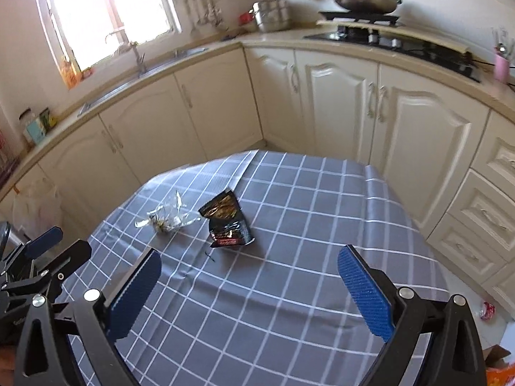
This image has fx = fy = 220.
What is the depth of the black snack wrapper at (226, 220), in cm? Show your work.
Physical span ≈ 4.7 cm
Edges: (208, 228), (243, 214)
Span in pixels = √((243 − 208)² + (228 − 214)²) = 38 px
Depth = focal length × physical span / span in pixels = 220 × 4.7 / 38 = 27.2 cm
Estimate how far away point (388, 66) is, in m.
0.52
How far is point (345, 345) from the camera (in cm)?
15.1
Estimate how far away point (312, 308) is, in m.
0.19
